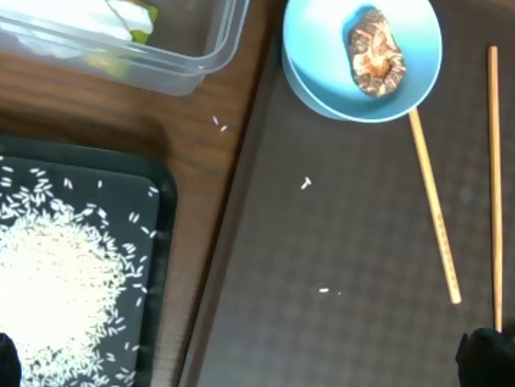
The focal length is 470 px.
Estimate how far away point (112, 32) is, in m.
0.308
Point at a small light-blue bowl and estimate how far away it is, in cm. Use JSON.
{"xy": [331, 62], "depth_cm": 36.8}
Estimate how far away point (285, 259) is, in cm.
35.1
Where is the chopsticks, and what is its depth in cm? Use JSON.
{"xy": [494, 176], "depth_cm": 39.2}
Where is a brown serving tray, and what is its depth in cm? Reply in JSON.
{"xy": [353, 350], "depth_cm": 35.7}
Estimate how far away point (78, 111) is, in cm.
33.2
